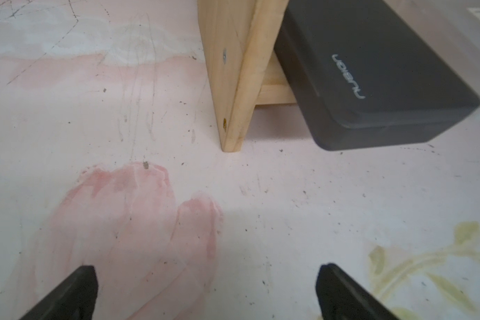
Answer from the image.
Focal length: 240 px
Q1. The black case at (x=384, y=67) sits on which side of the fingers, left or right?
A1. Right

Q2. how far in front of the tool tip is the black case at (x=384, y=67), along the approach
Measure in cm. Roughly is fine.
A2. 5cm

Q3. In the gripper's own coordinates, how far up or down is the black case at (x=384, y=67) from its approach axis (cm)? Roughly is fine.
A3. 7cm up

